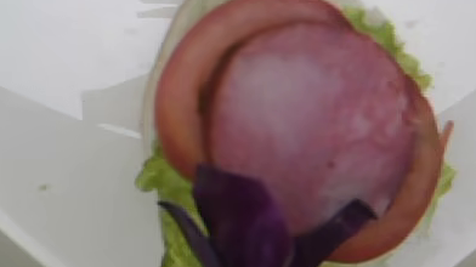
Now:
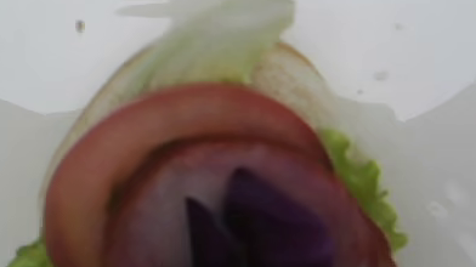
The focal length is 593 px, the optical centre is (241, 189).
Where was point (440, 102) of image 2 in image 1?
[451, 49]
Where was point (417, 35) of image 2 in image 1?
out of view
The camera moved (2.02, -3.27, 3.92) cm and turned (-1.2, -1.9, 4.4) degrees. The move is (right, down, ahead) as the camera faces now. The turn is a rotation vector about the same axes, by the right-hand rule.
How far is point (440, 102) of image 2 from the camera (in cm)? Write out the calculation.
In image 1: (451, 49)
Lens distortion: small
Without the rotation = (451, 49) rotated by (1.2, 1.9, -4.4) degrees = (463, 17)
Disparity in y = 17 - 102 = -85 px
Pixels from centre = 17 - 189 = -172 px
Depth = (focal length × move down - pixels from centre × move ahead) / disparity = (593 × (-3.27) - (-172) × 3.92) / (-85) = (-1939.11 - (-674.24)) / (-85) = -1264.87 / (-85) = 14.9 cm
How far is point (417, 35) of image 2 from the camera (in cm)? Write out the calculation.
In image 1: out of view, so can't triangulate
Depth ≈ 14.6 cm
